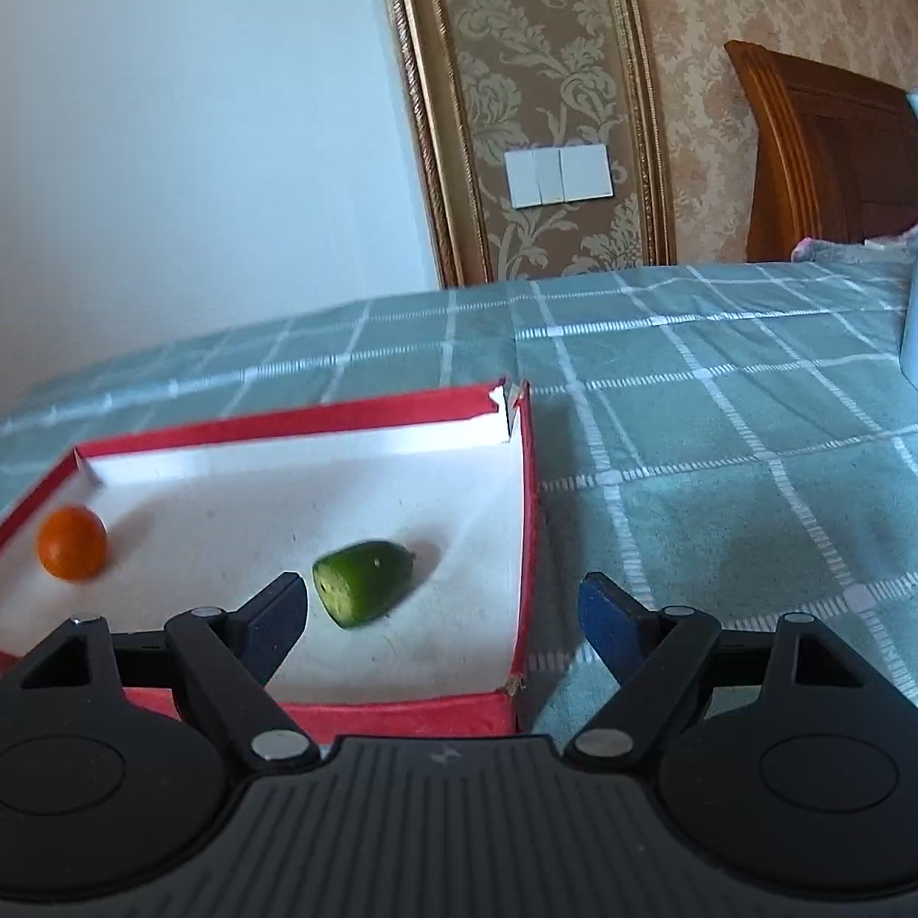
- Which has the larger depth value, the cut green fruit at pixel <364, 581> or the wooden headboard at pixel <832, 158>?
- It's the wooden headboard.
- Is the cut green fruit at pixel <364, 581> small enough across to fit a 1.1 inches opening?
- No.
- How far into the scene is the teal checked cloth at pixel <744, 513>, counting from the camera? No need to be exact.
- 9 inches, roughly.
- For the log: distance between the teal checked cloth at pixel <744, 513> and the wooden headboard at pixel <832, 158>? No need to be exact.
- That's roughly 40 inches.
